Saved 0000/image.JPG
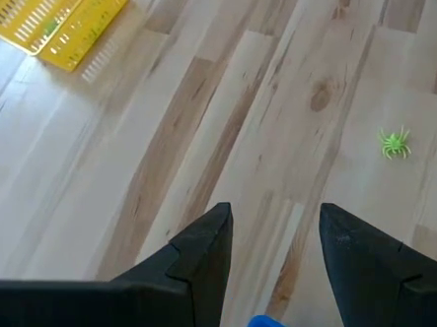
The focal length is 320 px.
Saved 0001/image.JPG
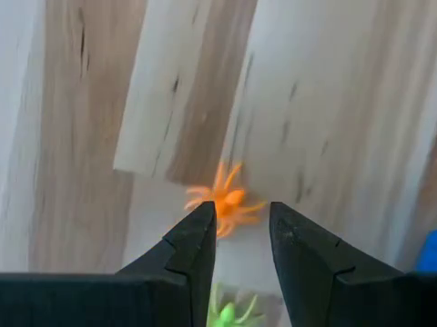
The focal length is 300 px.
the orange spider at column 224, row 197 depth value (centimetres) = 13
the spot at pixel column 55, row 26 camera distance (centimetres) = 12
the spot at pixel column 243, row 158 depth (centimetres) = 13
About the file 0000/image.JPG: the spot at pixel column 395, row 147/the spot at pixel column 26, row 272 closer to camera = spot at pixel column 395, row 147
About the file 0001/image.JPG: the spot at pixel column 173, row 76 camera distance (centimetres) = 12
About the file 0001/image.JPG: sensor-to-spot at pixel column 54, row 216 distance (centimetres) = 13
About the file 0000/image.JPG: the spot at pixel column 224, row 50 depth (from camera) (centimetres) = 36
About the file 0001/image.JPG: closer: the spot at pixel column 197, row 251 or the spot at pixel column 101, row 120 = spot at pixel column 197, row 251
